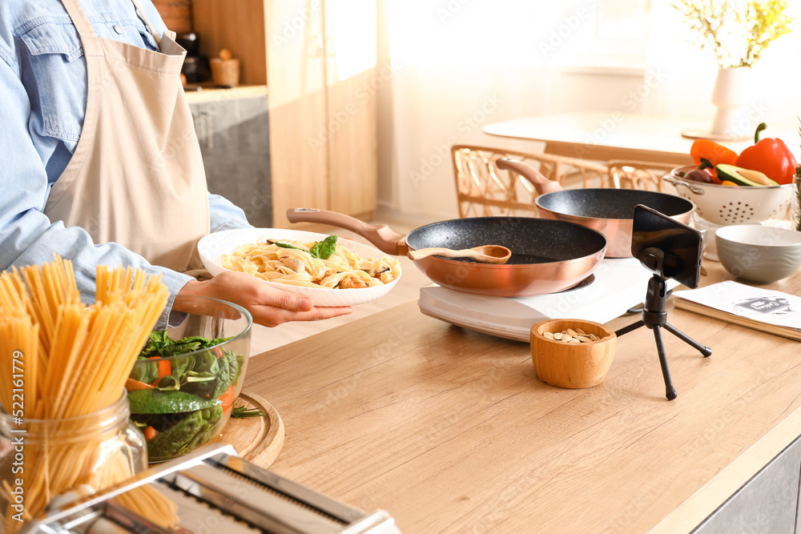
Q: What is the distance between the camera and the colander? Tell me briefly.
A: Around 1.93 m.
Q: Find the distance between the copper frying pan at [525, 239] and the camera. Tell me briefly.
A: 1.72 m from the camera.
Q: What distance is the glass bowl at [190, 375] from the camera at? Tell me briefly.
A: About 1.19 m.
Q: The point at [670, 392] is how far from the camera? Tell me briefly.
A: 1.44 m or so.
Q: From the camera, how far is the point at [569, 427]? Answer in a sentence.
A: Its depth is about 1.37 m.
